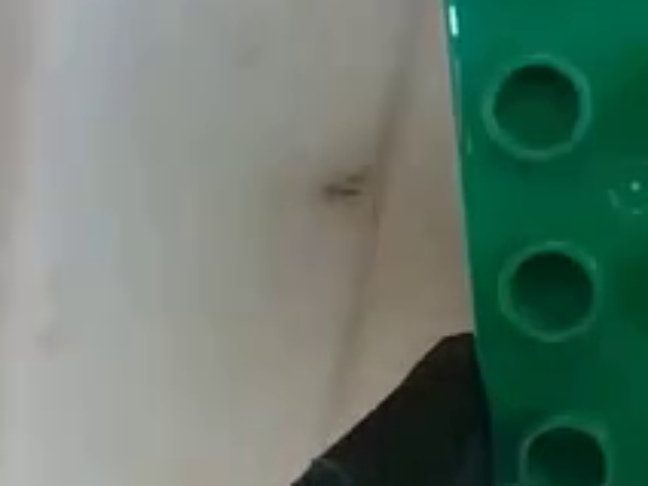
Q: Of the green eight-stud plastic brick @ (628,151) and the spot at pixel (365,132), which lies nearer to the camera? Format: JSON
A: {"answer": "green eight-stud plastic brick @ (628,151)"}
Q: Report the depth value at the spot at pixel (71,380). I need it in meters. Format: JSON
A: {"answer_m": 0.137}
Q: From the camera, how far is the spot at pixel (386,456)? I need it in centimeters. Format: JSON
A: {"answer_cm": 7.7}
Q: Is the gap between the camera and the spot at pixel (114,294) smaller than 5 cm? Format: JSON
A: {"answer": false}
